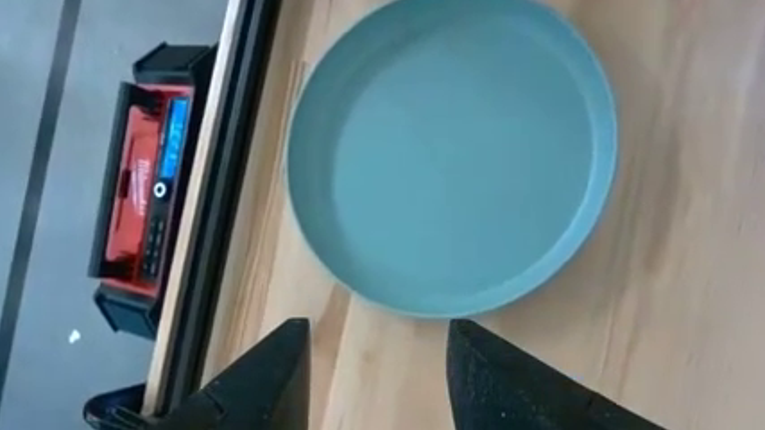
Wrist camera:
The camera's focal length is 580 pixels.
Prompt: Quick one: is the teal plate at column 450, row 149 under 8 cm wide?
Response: no

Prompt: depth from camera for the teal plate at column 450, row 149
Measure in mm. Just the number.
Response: 335

